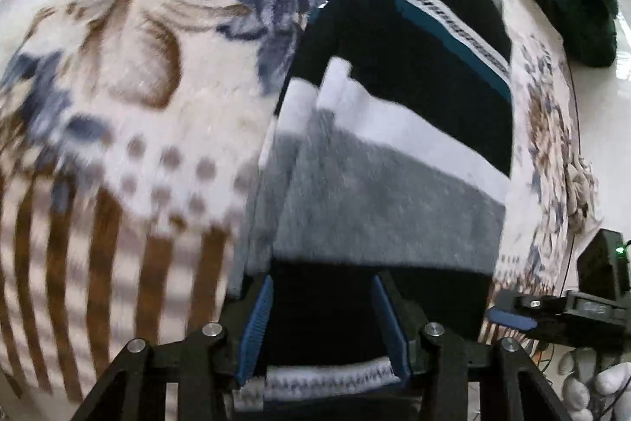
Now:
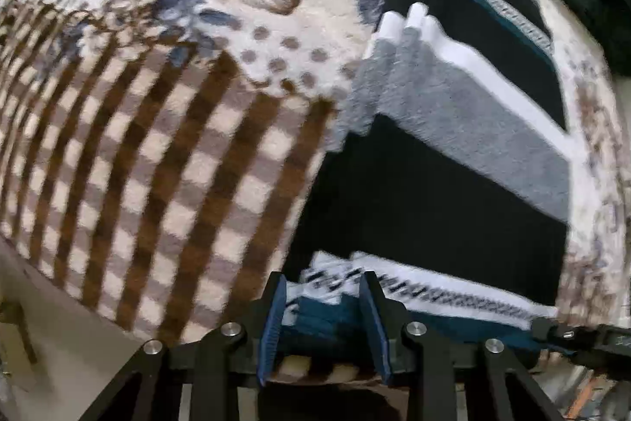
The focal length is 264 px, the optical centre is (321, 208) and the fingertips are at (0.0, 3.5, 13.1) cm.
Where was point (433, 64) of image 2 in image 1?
[348, 154]
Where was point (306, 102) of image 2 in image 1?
[199, 234]
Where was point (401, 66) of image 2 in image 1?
[304, 176]
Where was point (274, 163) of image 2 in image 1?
[183, 301]
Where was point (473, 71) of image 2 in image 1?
[401, 142]
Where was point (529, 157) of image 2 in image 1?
[457, 220]
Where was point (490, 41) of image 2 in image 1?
[431, 88]
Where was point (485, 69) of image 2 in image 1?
[418, 133]
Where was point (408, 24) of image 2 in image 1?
[320, 102]
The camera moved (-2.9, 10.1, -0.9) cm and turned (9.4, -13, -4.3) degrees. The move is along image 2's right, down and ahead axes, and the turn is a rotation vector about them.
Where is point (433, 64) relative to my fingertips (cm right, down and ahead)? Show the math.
Same point in image 1: (348, 154)
Lens distortion: too large to triangulate
Estimated depth ≈ 16.4 cm
Right of the camera ≈ 8.4 cm
Down from the camera ≈ -10.8 cm
Offset = (right, down, depth) − fingertips = (8.4, -10.8, 16.4) − (0.0, 3.5, 13.1) = (8.4, -14.3, 3.3) cm
Would the fingertips close on that exact spot? no
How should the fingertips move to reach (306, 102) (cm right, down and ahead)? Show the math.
Same point in image 1: (199, 234)
Lens distortion: small
Without the rotation = (199, 234) rotated by (-9.4, 13, 4.3) degrees = (261, 269)
Disparity in y = 269 − 102 = 167 px
Pixels from centre = 269 − 208 = 61 px
Depth = (focal length × move down − pixels from centre × move ahead) ÷ disparity = (264 × 10.1 − 61 × (-0.9)) ÷ 167 = (2666.4 − (-54.9)) ÷ 167 = 2721.3 ÷ 167 = 16.3 cm
Right of the camera ≈ -1.0 cm
Down from the camera ≈ -7.0 cm
Offset = (right, down, depth) − fingertips = (-1.0, -7.0, 16.3) − (0.0, 3.5, 13.1) = (-1.0, -10.5, 3.2) cm
Would the fingertips close on that exact spot? no
